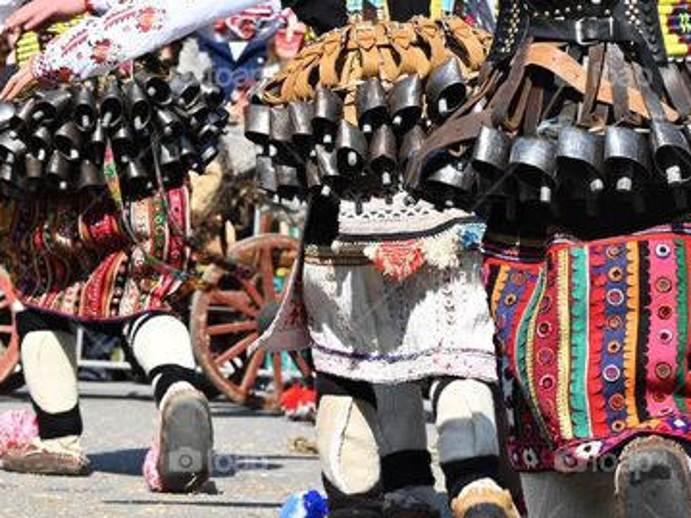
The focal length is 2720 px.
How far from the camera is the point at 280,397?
12.5 metres

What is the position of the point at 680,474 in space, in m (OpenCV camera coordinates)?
(0.64, 0.41, 5.28)

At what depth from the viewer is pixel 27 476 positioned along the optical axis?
8.98m

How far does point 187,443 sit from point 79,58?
48.1 inches

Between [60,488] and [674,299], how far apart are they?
11.8ft

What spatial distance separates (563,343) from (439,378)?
1.50 meters

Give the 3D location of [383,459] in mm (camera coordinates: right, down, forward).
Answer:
(101, 532, 7299)

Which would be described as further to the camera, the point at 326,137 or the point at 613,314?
the point at 326,137

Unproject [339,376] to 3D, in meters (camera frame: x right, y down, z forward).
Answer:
(-0.02, 0.30, 6.98)

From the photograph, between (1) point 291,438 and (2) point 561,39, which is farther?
(1) point 291,438

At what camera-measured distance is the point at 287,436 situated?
36.1ft

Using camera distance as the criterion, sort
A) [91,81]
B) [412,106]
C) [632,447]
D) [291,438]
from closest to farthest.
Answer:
[632,447]
[412,106]
[91,81]
[291,438]

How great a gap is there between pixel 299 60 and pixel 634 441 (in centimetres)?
198

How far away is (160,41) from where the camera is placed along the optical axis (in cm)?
758

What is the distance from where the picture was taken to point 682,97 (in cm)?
553

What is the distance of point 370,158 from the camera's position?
6.72 metres

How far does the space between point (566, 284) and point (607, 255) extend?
0.33ft

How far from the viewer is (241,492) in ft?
28.6

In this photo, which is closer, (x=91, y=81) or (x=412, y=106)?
(x=412, y=106)

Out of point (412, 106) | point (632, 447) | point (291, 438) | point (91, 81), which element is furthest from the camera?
point (291, 438)

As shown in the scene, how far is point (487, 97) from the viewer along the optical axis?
5.71 m

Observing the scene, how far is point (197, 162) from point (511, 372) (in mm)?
3292

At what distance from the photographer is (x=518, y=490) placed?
22.8 ft
